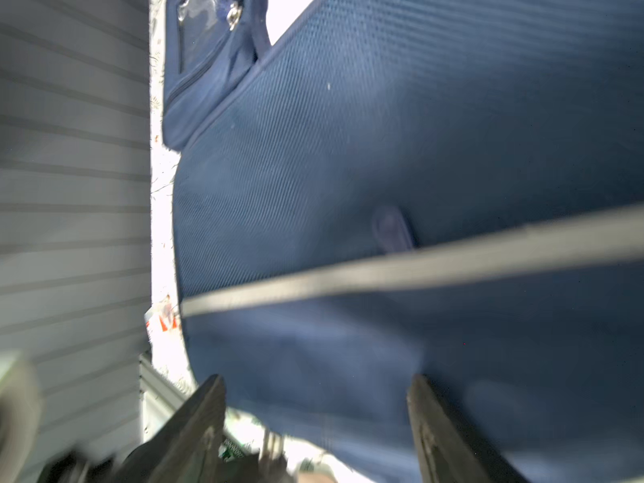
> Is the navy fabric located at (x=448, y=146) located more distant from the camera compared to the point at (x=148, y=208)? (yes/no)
no
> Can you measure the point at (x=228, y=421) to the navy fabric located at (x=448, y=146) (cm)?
42.7 cm
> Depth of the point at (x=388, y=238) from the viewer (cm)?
10.1 cm
